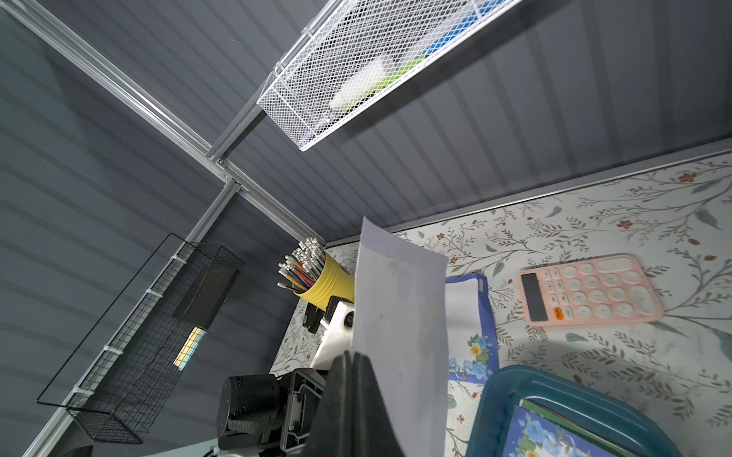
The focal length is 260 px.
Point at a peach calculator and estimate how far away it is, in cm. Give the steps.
Position in the image: (598, 291)
Endpoints: (586, 260), (593, 324)
Size in the image = √((593 - 586)² + (324 - 260)²) = 64 px
Actual size ≈ 8.6 cm
Depth = focal length · actual size / size in the image = 260 · 8.6 / 64 = 34.9 cm
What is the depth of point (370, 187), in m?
0.691
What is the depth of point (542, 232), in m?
0.452
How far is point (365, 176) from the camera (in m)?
0.667
